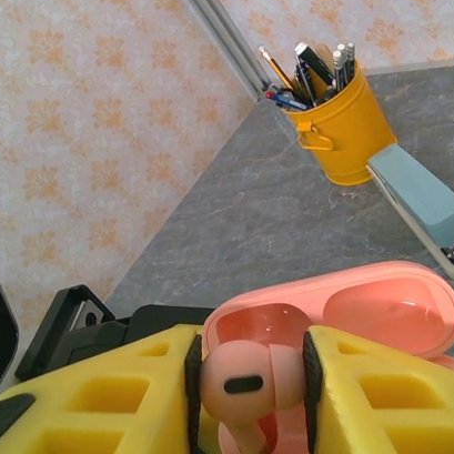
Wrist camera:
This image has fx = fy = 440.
1. If someone behind the camera can't find the yellow pencil cup at <345, 131>, should I say check to the left or right of the pink earbud at <250, 379>?
right
2. Suppose the yellow pencil cup at <345, 131> moved straight down the image without any sideways drift. Would it end up in the right half of the frame?
yes
3. If a depth map placed the pink earbud at <250, 379> at the distance where the yellow pencil cup at <345, 131> really is, would the mapped distance for the pink earbud at <250, 379> be too high or too low?
too high
